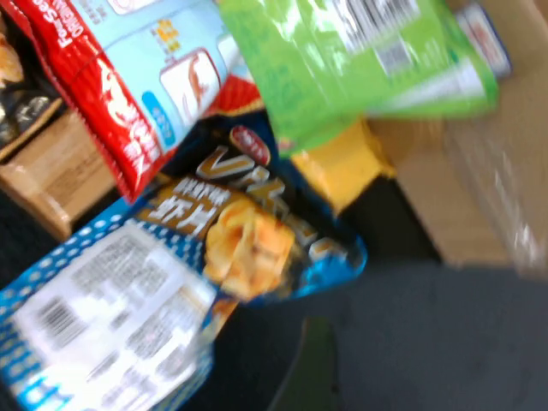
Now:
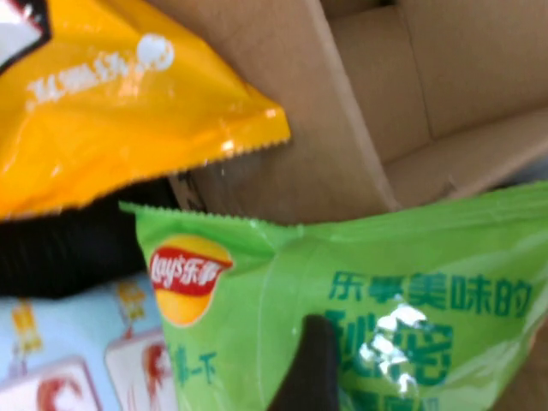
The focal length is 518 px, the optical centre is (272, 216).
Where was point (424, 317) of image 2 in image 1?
out of view
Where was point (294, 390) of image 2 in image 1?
on the gripper
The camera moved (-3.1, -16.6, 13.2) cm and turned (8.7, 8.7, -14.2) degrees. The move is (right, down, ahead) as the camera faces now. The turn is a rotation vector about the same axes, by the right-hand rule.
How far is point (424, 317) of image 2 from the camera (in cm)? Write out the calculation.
In image 1: out of view, so can't triangulate
Depth by eye ≈ 10.7 cm
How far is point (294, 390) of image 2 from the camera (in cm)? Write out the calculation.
In image 1: it moves with the camera, so can't triangulate
Depth by eye ≈ 8.4 cm
